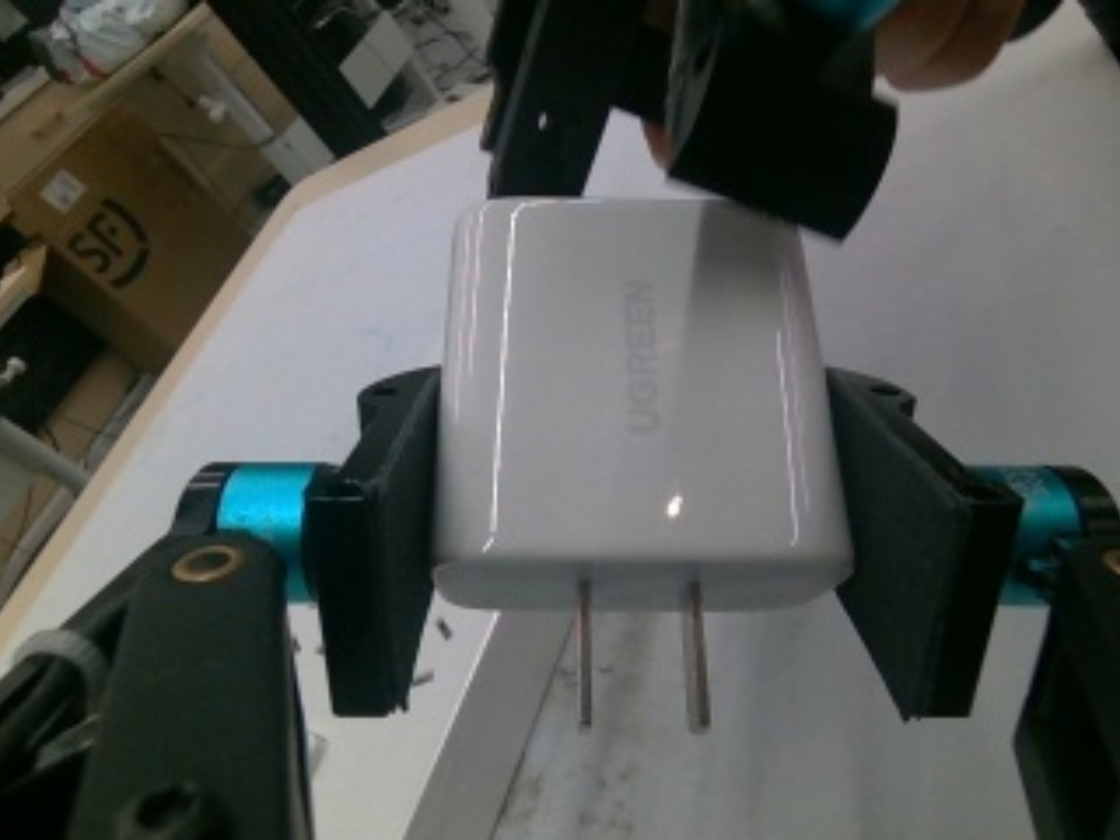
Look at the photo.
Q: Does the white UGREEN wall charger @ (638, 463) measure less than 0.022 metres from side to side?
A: no
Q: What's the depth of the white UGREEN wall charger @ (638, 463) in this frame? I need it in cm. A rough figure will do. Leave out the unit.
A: 9
